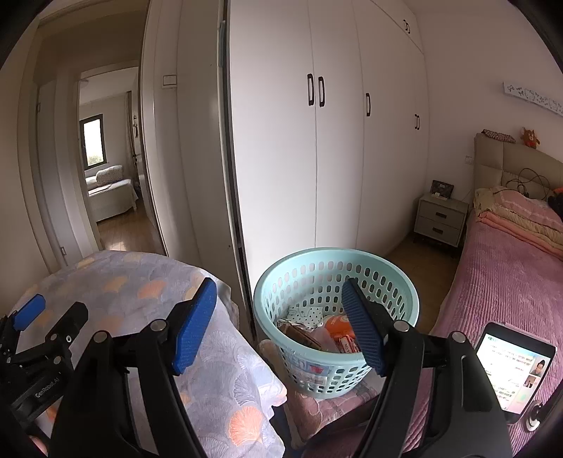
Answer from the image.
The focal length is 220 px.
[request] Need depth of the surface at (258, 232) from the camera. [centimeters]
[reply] 69.7 centimeters
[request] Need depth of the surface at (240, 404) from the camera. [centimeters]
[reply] 16.3 centimeters
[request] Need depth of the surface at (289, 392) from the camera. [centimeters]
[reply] 37.3 centimeters
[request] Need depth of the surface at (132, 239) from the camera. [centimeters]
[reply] 219.9 centimeters
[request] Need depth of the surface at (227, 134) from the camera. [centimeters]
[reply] 54.9 centimeters
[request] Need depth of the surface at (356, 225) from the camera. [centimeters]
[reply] 112.7 centimeters
